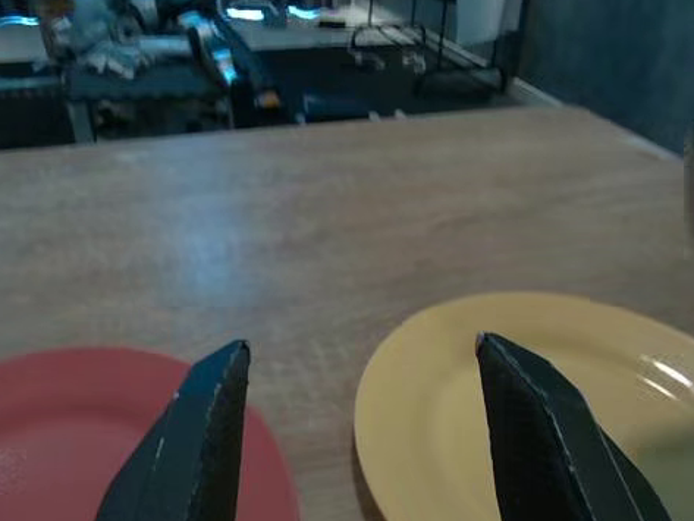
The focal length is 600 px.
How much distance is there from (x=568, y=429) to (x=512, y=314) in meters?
0.274

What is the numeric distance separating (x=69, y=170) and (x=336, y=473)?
369 mm

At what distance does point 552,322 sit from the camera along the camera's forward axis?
1.117ft

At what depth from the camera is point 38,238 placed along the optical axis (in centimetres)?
40.1

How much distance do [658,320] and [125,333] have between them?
1.022 feet

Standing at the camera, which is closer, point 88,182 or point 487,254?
point 487,254

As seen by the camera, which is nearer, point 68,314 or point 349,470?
point 349,470

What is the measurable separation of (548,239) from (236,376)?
0.386 m

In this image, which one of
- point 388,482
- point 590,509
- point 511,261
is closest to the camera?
point 590,509

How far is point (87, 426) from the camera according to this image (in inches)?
9.93

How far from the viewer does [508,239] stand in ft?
1.444

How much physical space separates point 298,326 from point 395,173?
0.742 ft

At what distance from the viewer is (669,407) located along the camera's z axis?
0.964ft

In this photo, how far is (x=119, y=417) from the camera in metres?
0.258

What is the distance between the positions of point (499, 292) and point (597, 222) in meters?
0.139

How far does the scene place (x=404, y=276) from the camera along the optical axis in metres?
0.390

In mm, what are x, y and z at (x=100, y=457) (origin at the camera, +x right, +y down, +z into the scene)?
(-104, 83, 241)

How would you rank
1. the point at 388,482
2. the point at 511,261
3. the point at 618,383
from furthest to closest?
the point at 511,261 → the point at 618,383 → the point at 388,482

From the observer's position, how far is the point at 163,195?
461mm

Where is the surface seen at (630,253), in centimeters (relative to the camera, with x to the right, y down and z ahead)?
(20.1, -0.5, 43.3)

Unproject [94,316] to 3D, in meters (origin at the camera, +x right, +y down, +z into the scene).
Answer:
(-0.146, 0.032, 0.335)

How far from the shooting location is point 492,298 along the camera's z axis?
1.154ft

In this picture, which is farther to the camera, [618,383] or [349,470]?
[618,383]
